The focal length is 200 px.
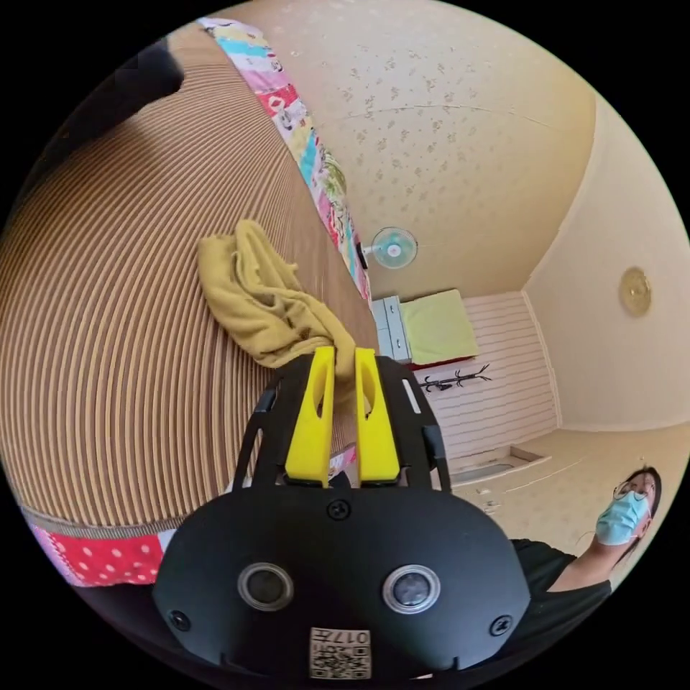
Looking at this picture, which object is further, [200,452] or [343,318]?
[343,318]

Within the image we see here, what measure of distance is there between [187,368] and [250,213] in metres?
0.268

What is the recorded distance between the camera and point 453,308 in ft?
7.521

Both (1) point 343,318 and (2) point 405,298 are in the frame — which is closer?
(1) point 343,318

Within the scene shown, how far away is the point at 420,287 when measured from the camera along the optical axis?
7.727 feet

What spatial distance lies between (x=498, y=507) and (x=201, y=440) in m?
1.556

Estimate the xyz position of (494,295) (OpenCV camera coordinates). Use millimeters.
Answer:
(2144, -821, 2467)

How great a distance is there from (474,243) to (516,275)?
1.051m

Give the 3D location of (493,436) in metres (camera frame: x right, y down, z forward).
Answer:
(1.804, 1.056, 2.027)

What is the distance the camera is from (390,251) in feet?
4.753

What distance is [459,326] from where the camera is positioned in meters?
2.219

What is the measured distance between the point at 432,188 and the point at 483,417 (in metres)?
2.501

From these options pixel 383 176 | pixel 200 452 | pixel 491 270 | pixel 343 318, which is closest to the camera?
pixel 200 452

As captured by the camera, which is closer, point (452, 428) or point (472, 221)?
point (472, 221)

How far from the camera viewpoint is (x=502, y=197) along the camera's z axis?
1.112 m

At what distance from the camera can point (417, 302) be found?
8.042 feet

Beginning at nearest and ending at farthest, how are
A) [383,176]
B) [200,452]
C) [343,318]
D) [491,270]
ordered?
1. [200,452]
2. [343,318]
3. [383,176]
4. [491,270]

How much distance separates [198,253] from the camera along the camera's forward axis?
0.552 feet

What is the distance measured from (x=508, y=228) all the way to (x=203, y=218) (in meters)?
2.383

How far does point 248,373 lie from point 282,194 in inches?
16.64

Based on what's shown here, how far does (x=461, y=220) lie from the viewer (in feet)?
4.649

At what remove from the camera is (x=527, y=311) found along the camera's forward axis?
226.4cm

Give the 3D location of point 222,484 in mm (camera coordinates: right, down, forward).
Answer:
(-125, 132, 153)
